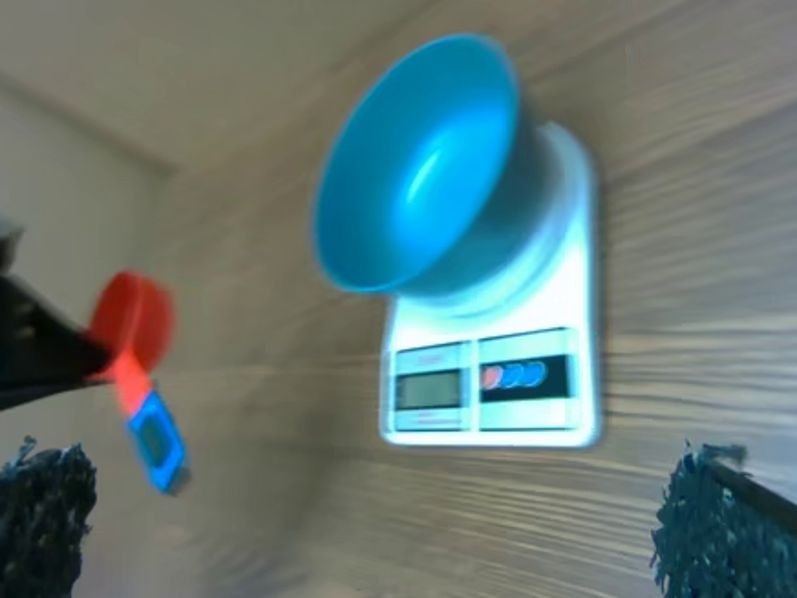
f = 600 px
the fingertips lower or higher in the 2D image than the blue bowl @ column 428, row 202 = lower
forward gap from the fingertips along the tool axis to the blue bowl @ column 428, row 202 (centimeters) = 33.4
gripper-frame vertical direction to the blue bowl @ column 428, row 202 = down
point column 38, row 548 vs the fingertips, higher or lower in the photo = lower
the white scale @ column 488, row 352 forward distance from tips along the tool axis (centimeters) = 23.5
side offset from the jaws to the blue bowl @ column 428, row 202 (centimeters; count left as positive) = -2.9
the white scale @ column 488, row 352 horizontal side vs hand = right
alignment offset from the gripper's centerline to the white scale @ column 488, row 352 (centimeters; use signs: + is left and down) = -6.2, 12.6
